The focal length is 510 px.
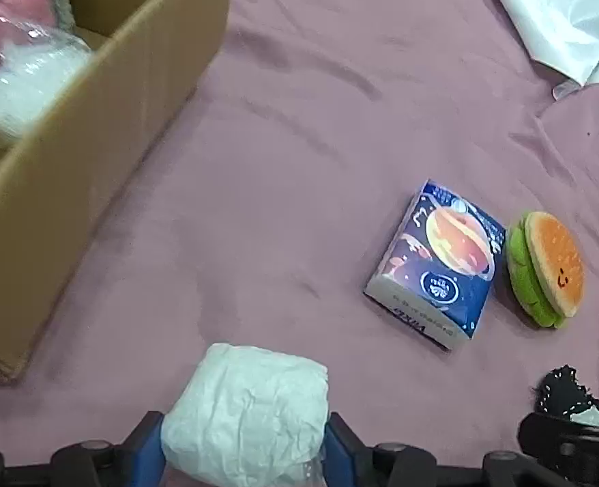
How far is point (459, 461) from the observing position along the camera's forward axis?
0.20 metres

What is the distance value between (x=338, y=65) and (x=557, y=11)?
44.7 centimetres

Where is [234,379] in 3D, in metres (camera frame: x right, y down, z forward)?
(-0.018, 0.038, 0.139)

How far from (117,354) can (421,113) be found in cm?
22.4

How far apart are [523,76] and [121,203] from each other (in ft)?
1.15

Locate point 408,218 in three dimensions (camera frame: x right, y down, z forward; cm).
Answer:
(5.2, -1.2, 23.8)

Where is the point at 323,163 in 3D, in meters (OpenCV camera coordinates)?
(0.012, -0.041, 0.259)

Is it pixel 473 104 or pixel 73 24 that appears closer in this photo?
pixel 73 24

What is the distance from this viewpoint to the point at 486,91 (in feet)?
1.16

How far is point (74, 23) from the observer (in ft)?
0.82

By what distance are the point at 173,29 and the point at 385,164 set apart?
0.14 meters

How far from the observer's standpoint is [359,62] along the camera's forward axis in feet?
1.03

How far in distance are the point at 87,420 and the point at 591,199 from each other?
14.18 inches

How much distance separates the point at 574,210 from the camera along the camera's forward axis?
0.32 meters

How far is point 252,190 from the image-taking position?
0.24m

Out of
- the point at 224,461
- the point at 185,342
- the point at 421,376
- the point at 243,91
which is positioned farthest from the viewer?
the point at 243,91

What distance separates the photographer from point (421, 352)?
8.87 inches

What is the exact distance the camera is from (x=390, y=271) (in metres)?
0.22

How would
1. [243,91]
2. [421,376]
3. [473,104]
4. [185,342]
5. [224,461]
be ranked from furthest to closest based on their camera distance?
[473,104] → [243,91] → [421,376] → [185,342] → [224,461]

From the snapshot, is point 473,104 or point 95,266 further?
point 473,104

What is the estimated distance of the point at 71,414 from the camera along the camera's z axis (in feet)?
0.55

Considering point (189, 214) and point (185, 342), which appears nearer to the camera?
point (185, 342)

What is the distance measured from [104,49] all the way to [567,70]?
0.40m
